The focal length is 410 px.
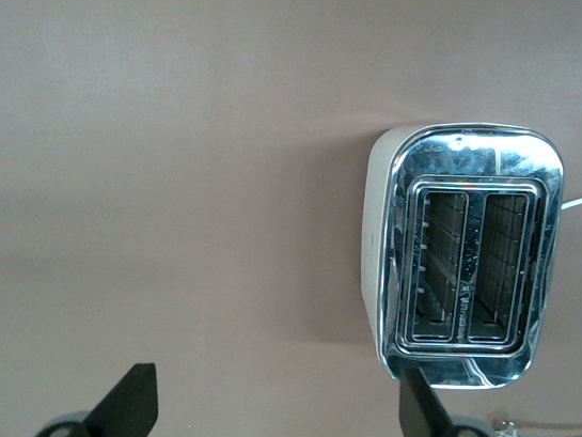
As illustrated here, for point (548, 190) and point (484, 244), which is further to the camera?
point (484, 244)

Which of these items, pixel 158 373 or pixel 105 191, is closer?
pixel 105 191

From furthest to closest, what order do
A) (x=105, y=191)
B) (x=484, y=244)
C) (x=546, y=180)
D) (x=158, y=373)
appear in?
(x=158, y=373)
(x=105, y=191)
(x=484, y=244)
(x=546, y=180)

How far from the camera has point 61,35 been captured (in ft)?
1.685

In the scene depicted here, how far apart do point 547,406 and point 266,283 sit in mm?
450

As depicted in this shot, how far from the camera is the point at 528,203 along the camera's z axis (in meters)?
0.344

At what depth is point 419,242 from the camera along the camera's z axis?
0.357 metres

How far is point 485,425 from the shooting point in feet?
1.917

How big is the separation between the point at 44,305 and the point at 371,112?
52.1 centimetres

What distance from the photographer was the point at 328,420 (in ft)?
1.989

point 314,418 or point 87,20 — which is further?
point 314,418

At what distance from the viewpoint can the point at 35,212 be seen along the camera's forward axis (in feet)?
1.848

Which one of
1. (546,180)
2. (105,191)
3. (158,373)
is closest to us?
(546,180)

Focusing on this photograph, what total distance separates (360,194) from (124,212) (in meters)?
0.312

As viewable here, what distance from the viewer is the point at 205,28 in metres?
0.501

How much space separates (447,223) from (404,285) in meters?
0.077

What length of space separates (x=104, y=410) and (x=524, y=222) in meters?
0.348

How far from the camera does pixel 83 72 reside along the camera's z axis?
521mm

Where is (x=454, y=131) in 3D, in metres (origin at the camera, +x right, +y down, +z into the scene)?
(0.135, -0.072, 0.337)

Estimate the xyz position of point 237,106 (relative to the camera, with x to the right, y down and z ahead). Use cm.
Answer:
(-6.6, -13.9, 51.8)

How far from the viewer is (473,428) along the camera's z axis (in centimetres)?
10.5

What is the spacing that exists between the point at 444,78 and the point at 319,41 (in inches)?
6.23

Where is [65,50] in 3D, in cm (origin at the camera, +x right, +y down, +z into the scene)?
(-27.5, -20.5, 51.7)
